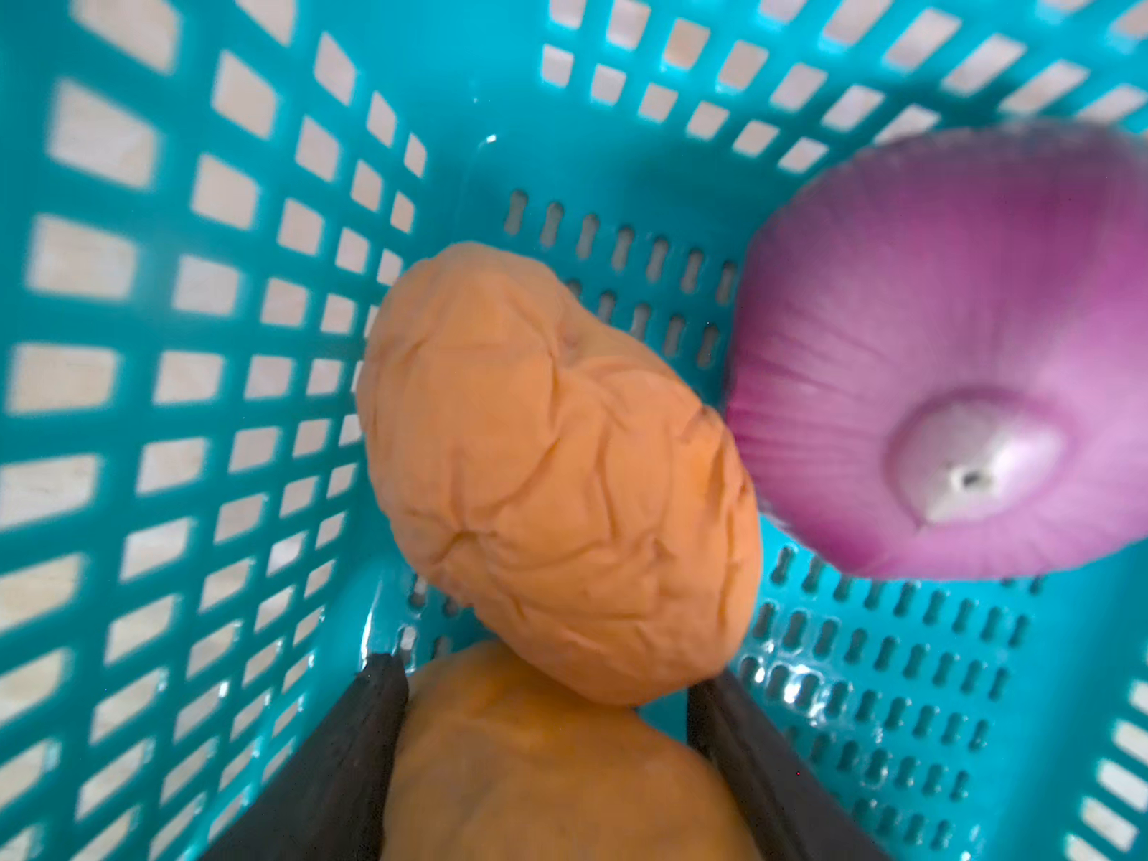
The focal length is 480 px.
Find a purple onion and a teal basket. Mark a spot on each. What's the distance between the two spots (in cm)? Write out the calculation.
Purple onion: at (974, 363), depth ≈ 6.0 cm
Teal basket: at (146, 189), depth ≈ 4.7 cm
Difference in the image plane ≈ 9.4 cm
Depth difference = 6.0 − 4.7 = 1.3 cm
Distance = √(difference in the image plane² + depth difference²) = √(9.4² + 1.3²) = 9.5 cm
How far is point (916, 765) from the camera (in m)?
0.136
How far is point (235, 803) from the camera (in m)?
0.098
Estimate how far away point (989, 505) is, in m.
0.066
